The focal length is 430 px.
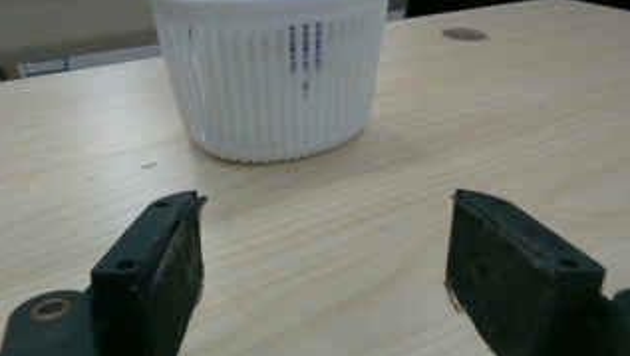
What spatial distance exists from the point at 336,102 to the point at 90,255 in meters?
0.153

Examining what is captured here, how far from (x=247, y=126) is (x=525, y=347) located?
18.6 centimetres

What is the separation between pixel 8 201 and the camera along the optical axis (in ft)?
0.719

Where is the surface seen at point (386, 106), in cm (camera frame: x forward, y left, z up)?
(33.7, -5.4, 5.5)

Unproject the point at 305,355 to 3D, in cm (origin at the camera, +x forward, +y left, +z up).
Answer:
(15.3, 0.4, -6.3)

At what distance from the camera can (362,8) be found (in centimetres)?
22.1

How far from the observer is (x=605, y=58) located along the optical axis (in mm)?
456

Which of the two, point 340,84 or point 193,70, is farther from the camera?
point 340,84

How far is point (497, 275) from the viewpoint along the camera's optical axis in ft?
0.277

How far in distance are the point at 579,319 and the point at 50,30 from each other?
159.4 cm

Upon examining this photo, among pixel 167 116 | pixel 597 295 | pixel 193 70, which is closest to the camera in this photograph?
pixel 597 295

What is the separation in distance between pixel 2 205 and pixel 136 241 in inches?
7.58

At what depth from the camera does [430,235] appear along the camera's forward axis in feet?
0.688

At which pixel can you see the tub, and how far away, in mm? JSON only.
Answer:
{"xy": [269, 74], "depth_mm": 221}

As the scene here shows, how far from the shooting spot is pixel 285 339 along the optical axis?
0.518 ft

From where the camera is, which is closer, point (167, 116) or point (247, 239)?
point (247, 239)

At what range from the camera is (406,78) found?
15.27 inches

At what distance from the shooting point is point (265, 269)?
18.7 centimetres
